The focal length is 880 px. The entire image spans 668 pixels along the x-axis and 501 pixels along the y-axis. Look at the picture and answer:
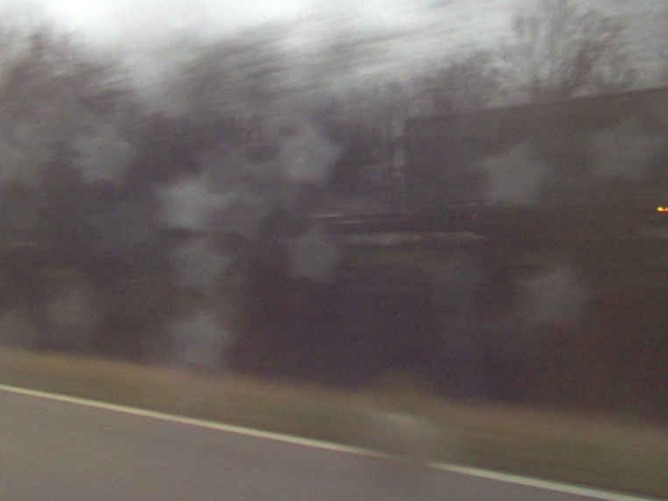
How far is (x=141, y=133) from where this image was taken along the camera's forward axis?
49.2 feet

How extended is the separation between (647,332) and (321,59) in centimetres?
599

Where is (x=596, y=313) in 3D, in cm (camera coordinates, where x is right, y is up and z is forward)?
(286, -67, 996)

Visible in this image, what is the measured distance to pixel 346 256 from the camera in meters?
12.0

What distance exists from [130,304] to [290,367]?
104 inches

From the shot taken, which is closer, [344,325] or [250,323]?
[344,325]

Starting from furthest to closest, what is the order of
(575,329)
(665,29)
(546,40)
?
1. (546,40)
2. (575,329)
3. (665,29)

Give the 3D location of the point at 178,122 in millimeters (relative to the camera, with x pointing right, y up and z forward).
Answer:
(-2532, 2012, 14003)

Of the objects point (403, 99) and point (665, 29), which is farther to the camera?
point (403, 99)

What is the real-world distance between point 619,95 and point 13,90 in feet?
43.1

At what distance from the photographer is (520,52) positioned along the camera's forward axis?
10276mm

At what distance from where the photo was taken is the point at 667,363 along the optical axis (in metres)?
9.17

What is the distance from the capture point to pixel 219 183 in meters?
12.6

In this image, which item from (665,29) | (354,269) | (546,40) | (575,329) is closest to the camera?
(665,29)

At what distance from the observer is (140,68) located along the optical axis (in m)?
15.3

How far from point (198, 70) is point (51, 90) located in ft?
17.7

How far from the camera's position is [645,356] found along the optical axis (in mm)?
9398

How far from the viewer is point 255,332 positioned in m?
12.3

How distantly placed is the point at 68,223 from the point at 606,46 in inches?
367

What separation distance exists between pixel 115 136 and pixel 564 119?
9.01m

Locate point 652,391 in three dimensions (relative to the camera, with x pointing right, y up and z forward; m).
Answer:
(3.16, -1.36, 9.13)

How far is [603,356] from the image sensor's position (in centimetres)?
963

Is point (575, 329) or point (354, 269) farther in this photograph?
point (354, 269)
